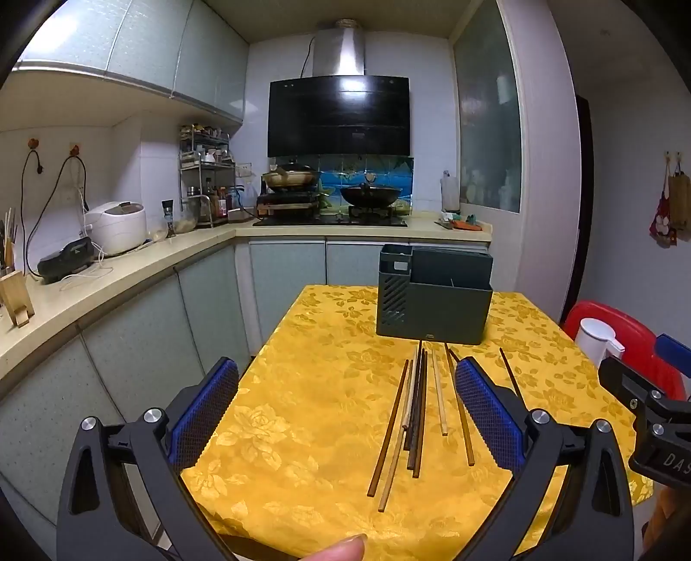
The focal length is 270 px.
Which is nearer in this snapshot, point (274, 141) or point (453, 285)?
point (453, 285)

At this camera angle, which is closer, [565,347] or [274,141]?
[565,347]

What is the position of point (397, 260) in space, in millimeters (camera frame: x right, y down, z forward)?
(89, -45, 446)

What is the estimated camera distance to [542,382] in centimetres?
33.5

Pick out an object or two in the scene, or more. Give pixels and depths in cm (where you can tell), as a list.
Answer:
- tabletop (302,389): 36.6 cm
- metal spice rack (206,181): 128.8 cm
- white rice cooker (115,227)

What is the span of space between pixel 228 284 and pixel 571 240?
152.7cm

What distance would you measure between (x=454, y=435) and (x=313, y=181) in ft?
4.333

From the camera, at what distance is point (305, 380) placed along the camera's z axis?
15.08 inches

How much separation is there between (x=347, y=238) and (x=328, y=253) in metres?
0.106

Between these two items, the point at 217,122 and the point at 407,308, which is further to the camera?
the point at 217,122

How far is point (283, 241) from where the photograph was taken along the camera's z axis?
46.06 inches

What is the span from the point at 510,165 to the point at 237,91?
64.44 inches

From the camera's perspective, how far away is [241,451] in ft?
0.821

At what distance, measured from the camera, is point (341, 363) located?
0.427 m

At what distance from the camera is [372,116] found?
1306mm

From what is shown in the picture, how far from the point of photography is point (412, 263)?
483 millimetres

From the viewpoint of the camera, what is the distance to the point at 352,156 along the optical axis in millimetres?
1521

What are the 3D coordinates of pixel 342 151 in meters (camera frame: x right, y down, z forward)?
(-0.016, -0.780, 1.397)
